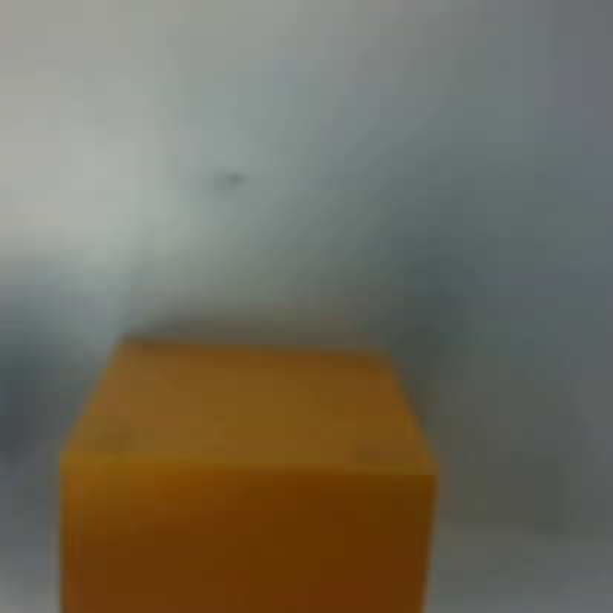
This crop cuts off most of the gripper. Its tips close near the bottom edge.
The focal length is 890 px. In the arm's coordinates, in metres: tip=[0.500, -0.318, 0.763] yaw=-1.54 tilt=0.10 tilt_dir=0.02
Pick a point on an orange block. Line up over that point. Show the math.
Orange block: pixel (247, 520)
Spot straight below the gripper: (281, 591)
Offset right in the picture ~ -0.004 m
Offset up in the picture ~ 0.020 m
Picture right, in the arm's axes = (cos(yaw), sin(yaw)) = (cos(-1.54), sin(-1.54)) = (0.031, -1.000)
Picture up, in the arm's axes = (-sin(yaw), cos(yaw)) = (1.000, 0.031)
Move = offset right * picture right + offset up * picture up = -0.004 * (0.031, -1.000) + 0.020 * (1.000, 0.031) = (0.020, 0.005) m
Target = tip + move = (0.500, -0.318) + (0.020, 0.005) = (0.520, -0.313) m
Distance to move = sqrt(0.020**2 + 0.005**2) = 0.021 m
Already lined up (within 0.02 m)? 0.021 >= 0.02, so no
